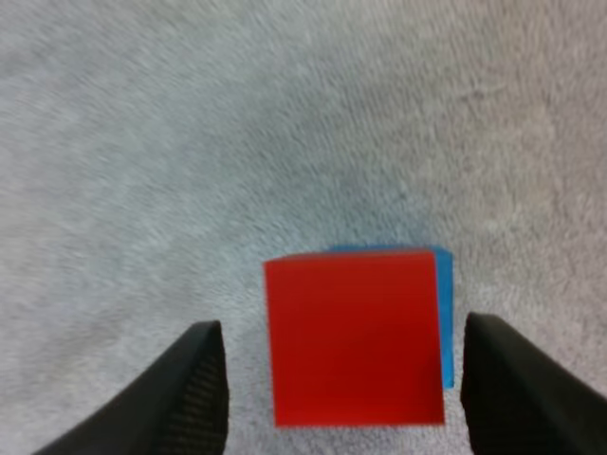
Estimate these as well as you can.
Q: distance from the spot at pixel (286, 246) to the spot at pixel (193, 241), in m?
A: 0.036 m
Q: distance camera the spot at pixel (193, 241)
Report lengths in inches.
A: 8.8 in
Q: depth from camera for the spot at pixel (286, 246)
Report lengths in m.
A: 0.220 m
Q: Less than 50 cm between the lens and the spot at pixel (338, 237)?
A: yes
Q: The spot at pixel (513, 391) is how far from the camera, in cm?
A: 9.5 cm
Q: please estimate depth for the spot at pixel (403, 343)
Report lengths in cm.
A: 12.1 cm
